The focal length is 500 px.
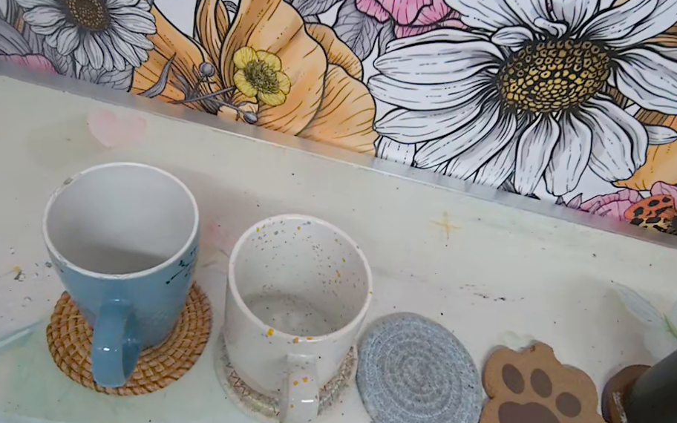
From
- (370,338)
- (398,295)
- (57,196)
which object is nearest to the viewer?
(57,196)

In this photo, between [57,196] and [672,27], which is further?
[672,27]

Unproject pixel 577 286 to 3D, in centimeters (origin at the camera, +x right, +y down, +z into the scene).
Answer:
(24.7, 7.3, 50.3)

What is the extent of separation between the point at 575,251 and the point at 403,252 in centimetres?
20.6

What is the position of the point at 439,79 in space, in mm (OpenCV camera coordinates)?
(102, -121, 513)

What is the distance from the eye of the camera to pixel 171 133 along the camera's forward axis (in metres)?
0.507

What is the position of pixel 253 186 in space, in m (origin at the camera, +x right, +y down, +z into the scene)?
(-0.080, -0.020, 0.487)

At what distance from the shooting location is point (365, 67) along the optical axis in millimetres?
513

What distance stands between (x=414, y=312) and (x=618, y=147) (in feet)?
1.000

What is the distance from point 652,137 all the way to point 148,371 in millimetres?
538

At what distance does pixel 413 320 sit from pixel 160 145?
282 mm

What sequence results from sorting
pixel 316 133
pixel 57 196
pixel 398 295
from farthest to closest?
1. pixel 316 133
2. pixel 398 295
3. pixel 57 196

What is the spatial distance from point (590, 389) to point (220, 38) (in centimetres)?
45.7

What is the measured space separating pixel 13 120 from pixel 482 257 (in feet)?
1.480

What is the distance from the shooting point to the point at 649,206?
602 mm

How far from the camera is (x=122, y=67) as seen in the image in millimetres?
541

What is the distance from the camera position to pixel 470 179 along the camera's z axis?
595mm

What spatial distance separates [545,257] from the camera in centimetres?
52.0

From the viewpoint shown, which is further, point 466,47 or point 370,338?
point 466,47

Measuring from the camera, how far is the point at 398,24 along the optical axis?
0.480 meters

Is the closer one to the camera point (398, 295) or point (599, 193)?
point (398, 295)

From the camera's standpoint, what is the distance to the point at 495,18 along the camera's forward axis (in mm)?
468

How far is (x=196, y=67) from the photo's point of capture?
0.533 meters
